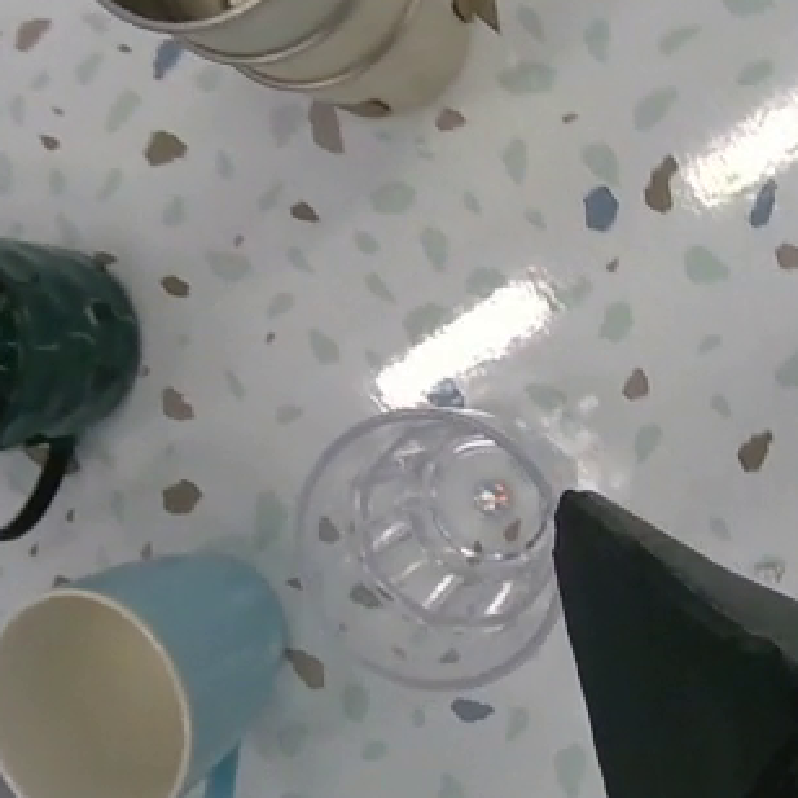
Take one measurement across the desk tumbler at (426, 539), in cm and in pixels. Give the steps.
True size ≈ 10.8 cm
Endpoints: (426, 408), (426, 687)
Apparent size = 687 − 408 = 279 px
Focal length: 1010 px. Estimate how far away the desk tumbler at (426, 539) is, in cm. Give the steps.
Depth = focal length × true size ÷ apparent size = 1010 × 10.8 ÷ 279 = 39.1 cm
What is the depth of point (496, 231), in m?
0.375
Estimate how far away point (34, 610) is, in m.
0.335
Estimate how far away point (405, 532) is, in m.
0.391
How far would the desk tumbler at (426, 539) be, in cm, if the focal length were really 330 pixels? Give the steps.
Depth = focal length × true size ÷ apparent size = 330 × 10.8 ÷ 279 = 12.8 cm
